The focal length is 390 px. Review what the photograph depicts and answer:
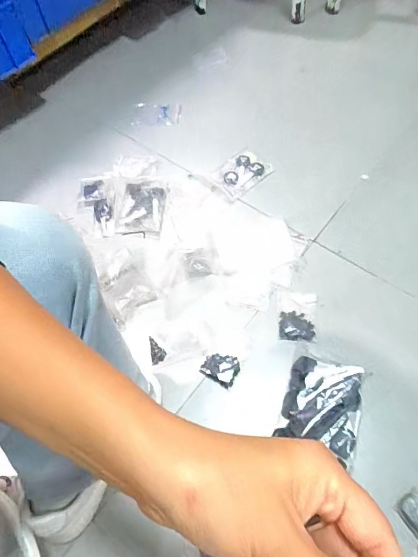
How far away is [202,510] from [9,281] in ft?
0.48

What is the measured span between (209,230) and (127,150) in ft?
1.40

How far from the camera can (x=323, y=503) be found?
169 millimetres

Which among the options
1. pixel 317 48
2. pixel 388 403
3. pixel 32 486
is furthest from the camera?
pixel 317 48

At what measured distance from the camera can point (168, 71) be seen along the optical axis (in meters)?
1.00

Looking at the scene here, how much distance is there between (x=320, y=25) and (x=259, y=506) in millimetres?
1312

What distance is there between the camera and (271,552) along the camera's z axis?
0.15 metres

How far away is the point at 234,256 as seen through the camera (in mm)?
752

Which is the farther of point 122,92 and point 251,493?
point 122,92

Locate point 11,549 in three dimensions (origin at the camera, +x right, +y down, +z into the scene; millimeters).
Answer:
(-279, 382, 552)

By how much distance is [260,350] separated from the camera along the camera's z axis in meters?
0.65

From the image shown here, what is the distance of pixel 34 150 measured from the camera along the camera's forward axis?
1055 mm

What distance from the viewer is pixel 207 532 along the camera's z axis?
0.15 m

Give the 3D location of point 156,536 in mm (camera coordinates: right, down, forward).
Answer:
(-73, 360, 546)

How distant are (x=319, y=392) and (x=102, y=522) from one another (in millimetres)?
365

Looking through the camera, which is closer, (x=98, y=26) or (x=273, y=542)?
(x=273, y=542)

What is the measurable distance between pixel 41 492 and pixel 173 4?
1328mm

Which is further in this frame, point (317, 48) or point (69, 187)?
point (317, 48)

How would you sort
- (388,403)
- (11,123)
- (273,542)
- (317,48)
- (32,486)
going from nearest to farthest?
(273,542)
(32,486)
(388,403)
(11,123)
(317,48)

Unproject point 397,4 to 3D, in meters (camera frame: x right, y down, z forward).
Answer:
(0.553, -0.806, 1.148)

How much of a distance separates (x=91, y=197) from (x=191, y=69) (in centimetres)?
45.9

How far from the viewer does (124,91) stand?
1.03m

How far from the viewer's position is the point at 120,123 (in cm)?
99.2
